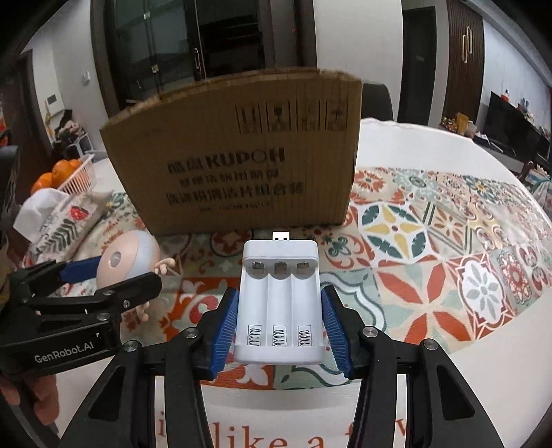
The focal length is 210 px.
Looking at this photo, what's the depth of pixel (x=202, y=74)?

1.036 m

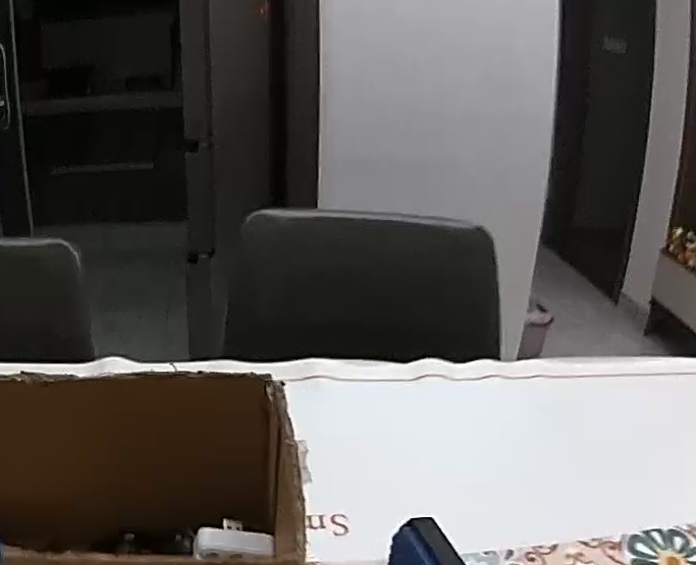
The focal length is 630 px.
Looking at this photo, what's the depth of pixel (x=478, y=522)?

0.474 m

